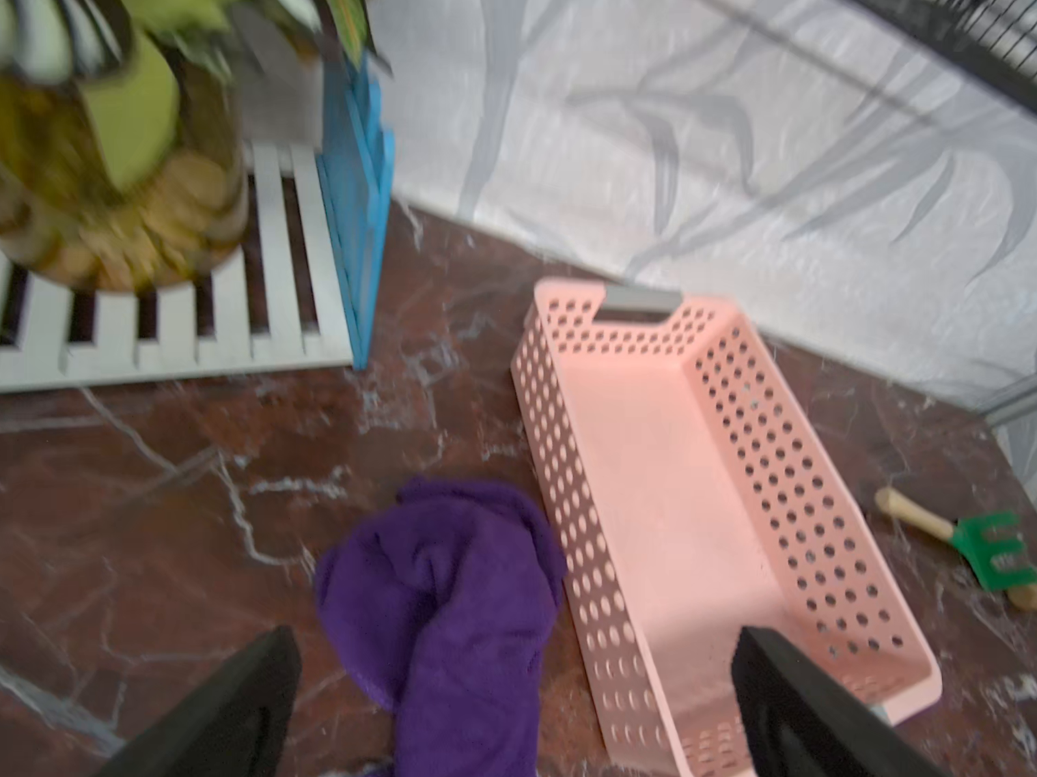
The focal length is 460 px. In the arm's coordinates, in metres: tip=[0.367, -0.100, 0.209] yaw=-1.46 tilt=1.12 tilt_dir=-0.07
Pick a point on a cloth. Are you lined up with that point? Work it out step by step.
Cloth: pixel (440, 584)
Spot straight below the gripper: (384, 708)
Gap right in the picture ≈ 0.019 m
Gap up in the picture ≈ 0.056 m
Picture right, in the arm's axes = (cos(yaw), sin(yaw)) = (cos(-1.46), sin(-1.46)) = (0.111, -0.994)
Picture up, in the arm's axes = (-sin(yaw), cos(yaw)) = (0.994, 0.111)
Move = gap right * picture right + gap up * picture up = 0.019 * (0.111, -0.994) + 0.056 * (0.994, 0.111) = (0.058, -0.013) m
New position = tip + move = (0.367, -0.100) + (0.058, -0.013) = (0.425, -0.113) m
Distance to move = sqrt(0.058^2 + (-0.013)^2) = 0.059 m
Lined up (within 0.02 m)? 0.059 >= 0.02, so no
